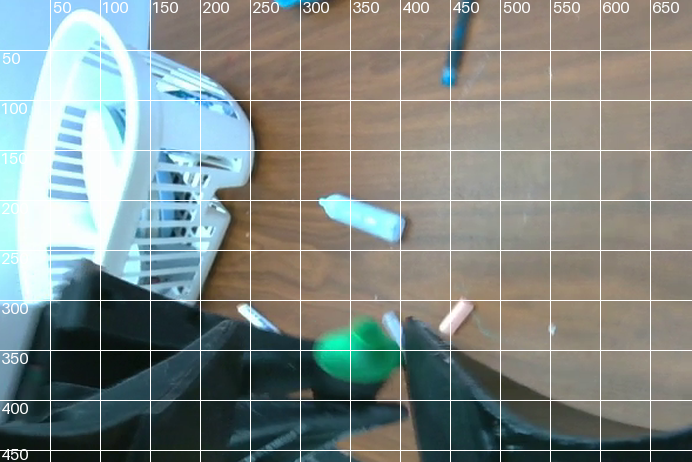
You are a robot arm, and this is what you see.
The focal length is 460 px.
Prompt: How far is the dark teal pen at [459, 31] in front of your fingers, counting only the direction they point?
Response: about 0.286 m

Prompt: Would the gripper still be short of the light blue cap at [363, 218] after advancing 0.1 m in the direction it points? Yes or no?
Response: yes

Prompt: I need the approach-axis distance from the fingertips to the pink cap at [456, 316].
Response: about 0.118 m

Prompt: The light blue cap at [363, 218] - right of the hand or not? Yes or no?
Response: yes

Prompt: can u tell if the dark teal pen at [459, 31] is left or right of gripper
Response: right

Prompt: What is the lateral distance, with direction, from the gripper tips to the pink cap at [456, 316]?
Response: right 0.101 m

